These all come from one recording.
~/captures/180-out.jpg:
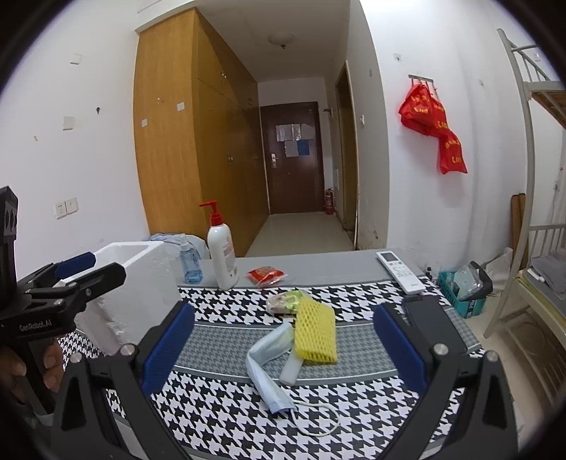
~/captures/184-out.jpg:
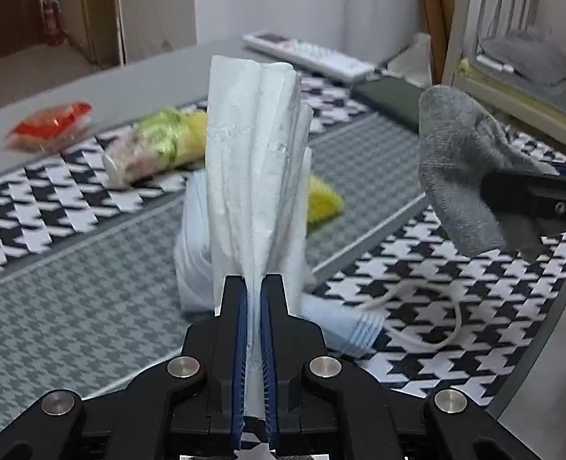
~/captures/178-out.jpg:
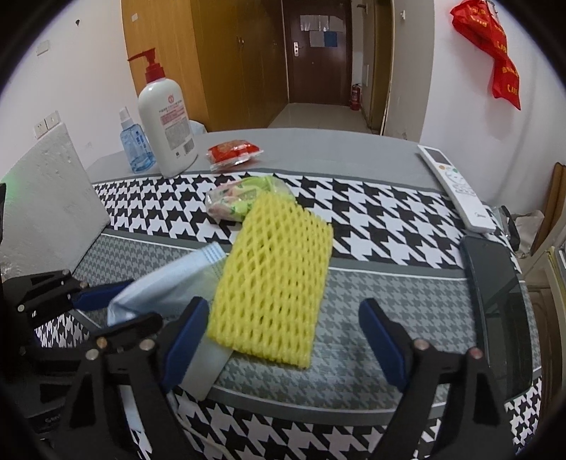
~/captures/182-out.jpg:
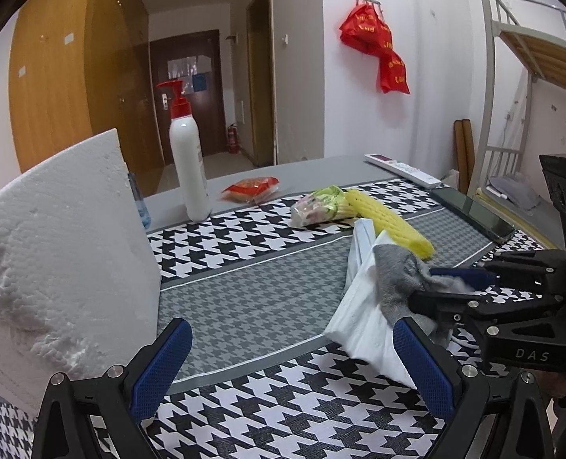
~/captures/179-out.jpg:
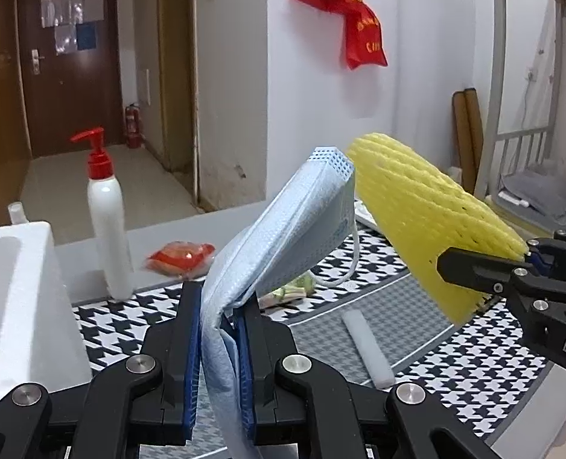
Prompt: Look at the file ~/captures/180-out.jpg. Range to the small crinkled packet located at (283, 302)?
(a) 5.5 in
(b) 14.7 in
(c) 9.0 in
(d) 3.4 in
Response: b

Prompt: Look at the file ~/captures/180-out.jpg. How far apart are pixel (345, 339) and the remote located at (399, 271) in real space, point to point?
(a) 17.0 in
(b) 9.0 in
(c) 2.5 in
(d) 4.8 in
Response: b

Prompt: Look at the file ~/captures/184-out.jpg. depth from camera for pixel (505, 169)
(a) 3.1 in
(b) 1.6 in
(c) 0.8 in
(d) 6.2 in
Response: d

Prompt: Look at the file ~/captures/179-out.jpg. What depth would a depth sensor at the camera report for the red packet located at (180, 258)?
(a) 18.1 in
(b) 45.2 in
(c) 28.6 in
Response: a

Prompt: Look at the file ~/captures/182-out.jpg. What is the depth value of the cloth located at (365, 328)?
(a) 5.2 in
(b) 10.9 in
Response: a

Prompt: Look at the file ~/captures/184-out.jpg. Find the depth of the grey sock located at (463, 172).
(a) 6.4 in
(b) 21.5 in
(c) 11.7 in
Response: a

